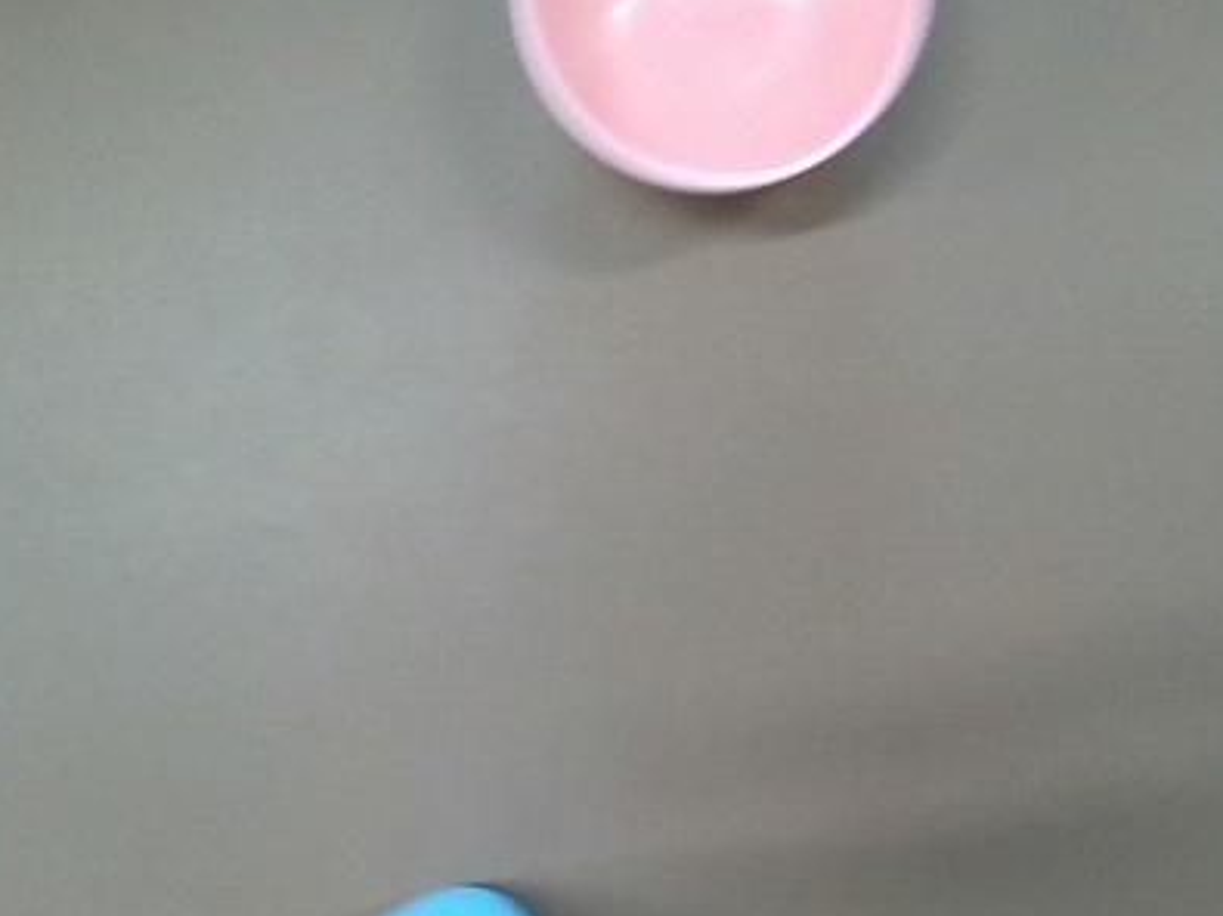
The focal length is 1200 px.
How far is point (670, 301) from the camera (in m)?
0.456
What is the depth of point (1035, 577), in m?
0.468
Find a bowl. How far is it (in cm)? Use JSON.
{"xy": [713, 35], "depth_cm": 43.5}
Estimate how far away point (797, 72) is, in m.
0.431
